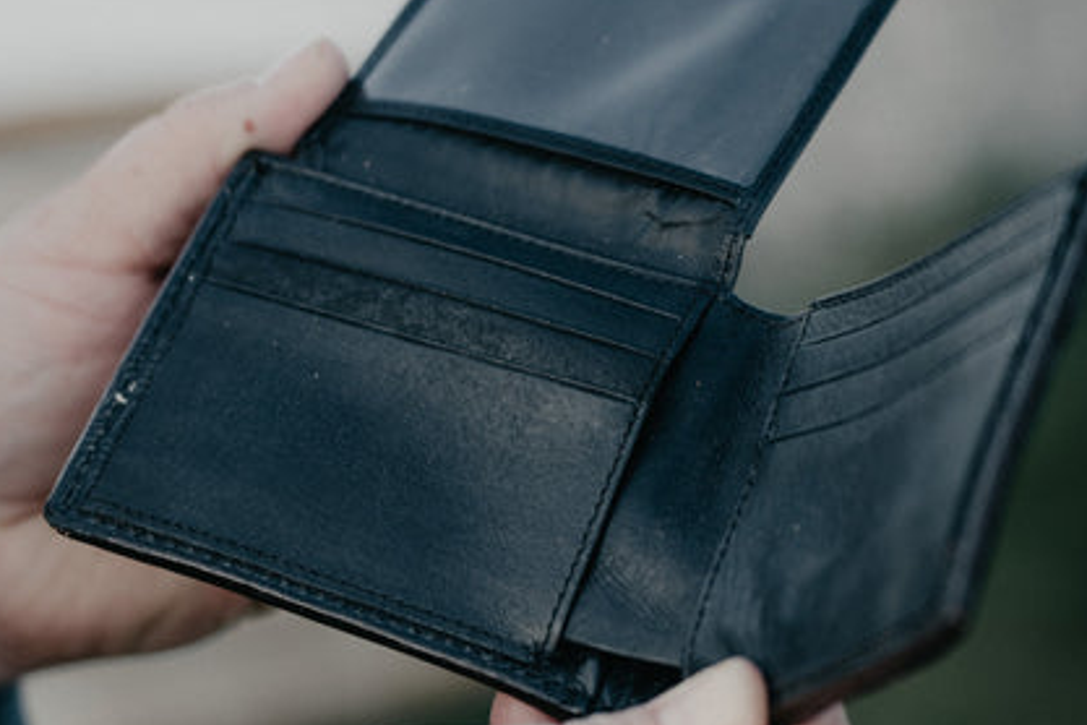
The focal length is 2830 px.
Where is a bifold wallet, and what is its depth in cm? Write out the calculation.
Location: (587, 350)
Opposite edges: (118, 374), (1064, 319)
Size in the image = √((1064 - 118)² + (374 - 319)²) = 948 px
Real size ≈ 19.7 cm
Depth = focal length · real size / size in the image = 2830 · 19.7 / 948 = 58.8 cm
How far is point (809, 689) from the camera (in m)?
0.513
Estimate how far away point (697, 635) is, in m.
0.552
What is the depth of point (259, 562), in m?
0.580
